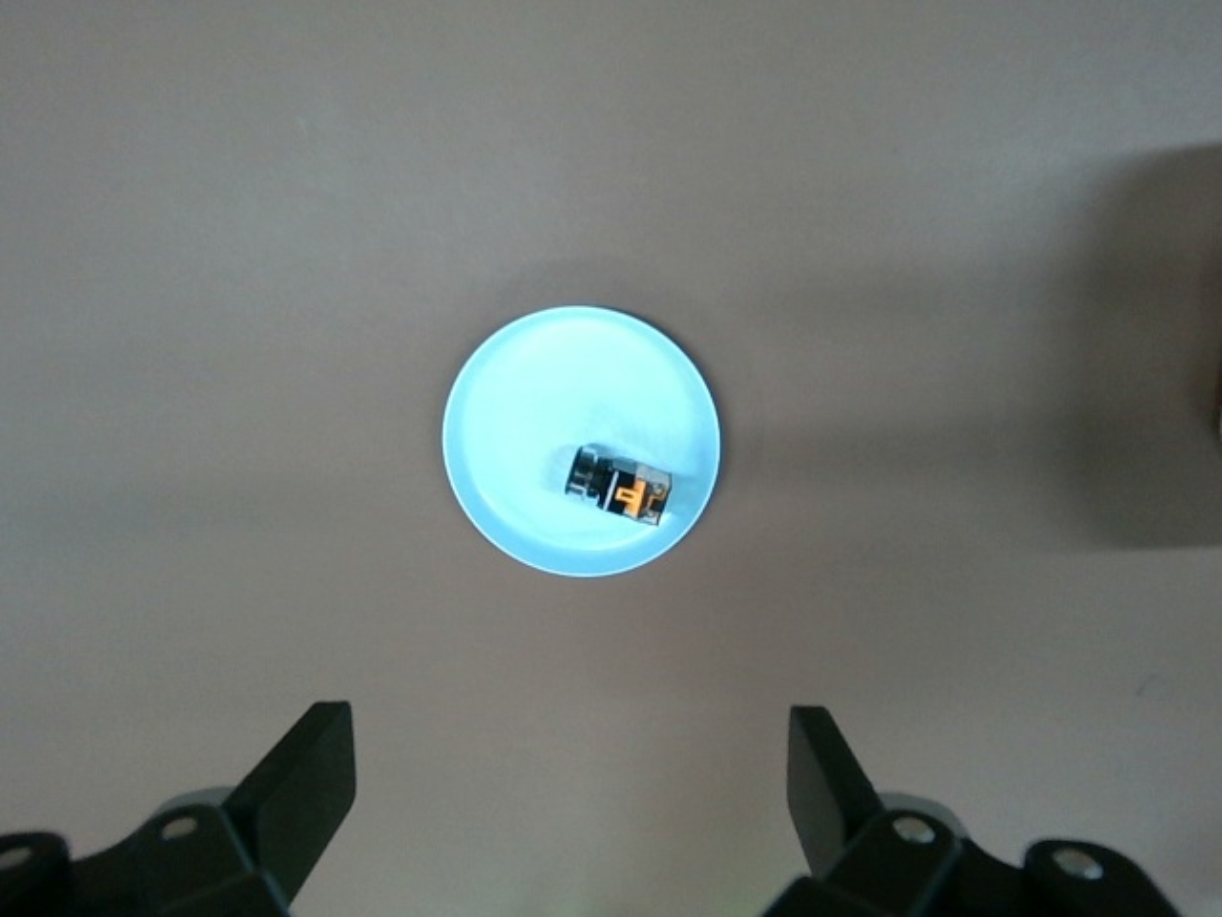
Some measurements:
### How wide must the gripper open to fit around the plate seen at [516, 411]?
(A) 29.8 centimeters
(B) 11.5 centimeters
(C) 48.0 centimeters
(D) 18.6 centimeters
D

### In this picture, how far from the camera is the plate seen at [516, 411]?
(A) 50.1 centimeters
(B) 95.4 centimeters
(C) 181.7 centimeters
A

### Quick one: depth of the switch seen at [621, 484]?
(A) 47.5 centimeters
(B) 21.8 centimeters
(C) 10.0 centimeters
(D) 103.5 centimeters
A

